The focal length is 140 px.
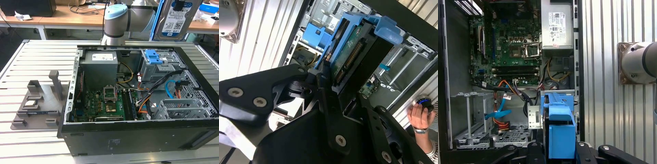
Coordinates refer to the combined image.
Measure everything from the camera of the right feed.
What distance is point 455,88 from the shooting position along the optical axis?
36.6 centimetres

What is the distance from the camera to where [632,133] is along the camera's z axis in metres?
0.53

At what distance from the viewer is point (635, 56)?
447 mm

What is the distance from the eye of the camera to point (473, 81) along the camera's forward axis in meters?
0.45

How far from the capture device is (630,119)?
20.68 inches

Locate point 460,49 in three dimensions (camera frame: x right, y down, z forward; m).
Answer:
(-0.264, -0.105, 0.413)

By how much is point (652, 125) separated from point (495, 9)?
68.6 cm

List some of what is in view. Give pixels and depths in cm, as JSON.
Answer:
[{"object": "disk", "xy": [559, 129], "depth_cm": 10.6}]

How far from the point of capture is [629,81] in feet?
1.66

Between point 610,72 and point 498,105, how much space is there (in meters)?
0.42

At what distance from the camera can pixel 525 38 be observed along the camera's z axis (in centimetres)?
48.1

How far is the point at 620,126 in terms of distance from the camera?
52.5 cm

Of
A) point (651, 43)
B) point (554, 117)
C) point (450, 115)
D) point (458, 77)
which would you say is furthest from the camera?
point (651, 43)

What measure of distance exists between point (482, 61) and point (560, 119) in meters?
0.45

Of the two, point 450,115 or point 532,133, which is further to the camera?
point 532,133

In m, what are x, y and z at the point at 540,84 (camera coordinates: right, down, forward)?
(-0.022, 0.002, 0.480)

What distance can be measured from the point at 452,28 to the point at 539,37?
0.857 feet

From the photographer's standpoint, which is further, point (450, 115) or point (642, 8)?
point (642, 8)
